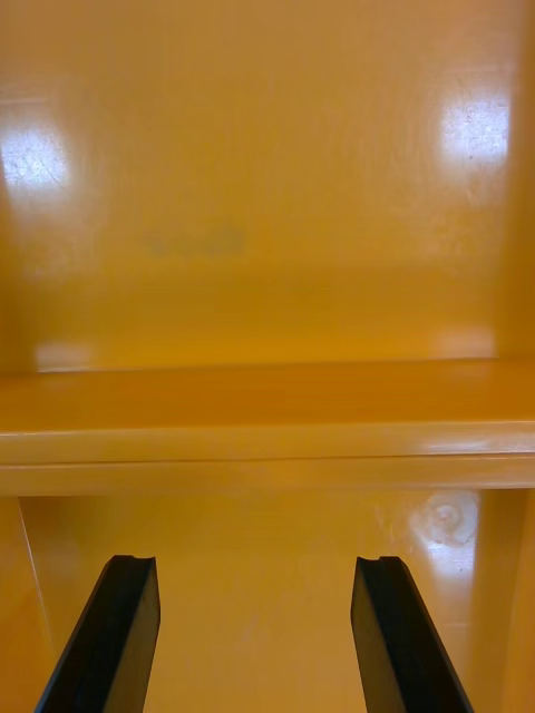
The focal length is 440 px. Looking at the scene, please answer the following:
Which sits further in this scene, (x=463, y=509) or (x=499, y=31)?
(x=463, y=509)

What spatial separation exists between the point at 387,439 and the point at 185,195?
0.15 metres

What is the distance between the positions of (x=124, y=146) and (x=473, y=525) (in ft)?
0.92

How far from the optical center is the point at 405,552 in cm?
26.5

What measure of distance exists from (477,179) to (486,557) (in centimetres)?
21.6

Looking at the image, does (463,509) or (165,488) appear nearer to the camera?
(165,488)

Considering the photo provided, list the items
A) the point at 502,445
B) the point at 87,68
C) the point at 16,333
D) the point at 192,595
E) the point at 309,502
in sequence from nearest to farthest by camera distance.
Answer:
the point at 502,445 → the point at 87,68 → the point at 16,333 → the point at 309,502 → the point at 192,595

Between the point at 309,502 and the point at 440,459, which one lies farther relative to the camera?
the point at 309,502

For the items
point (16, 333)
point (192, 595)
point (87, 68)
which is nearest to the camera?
point (87, 68)

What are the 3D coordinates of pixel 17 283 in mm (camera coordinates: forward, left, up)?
(230, 127, 38)

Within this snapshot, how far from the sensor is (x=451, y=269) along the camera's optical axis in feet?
0.71

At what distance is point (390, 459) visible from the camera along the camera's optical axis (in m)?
0.17

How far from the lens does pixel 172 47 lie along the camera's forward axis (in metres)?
0.20

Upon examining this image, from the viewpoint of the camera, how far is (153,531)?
0.884ft

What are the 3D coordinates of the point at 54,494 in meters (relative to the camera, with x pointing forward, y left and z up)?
(0.188, 0.088, -0.059)

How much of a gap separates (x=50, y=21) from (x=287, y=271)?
0.15 metres

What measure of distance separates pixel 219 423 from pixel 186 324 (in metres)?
0.07

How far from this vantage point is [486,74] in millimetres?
193

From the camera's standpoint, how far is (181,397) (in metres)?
0.20

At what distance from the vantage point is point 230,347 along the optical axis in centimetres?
23.3

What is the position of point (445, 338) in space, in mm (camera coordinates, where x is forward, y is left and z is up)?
(227, -97, 9)

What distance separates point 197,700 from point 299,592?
120 mm

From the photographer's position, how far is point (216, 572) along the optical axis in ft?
0.90
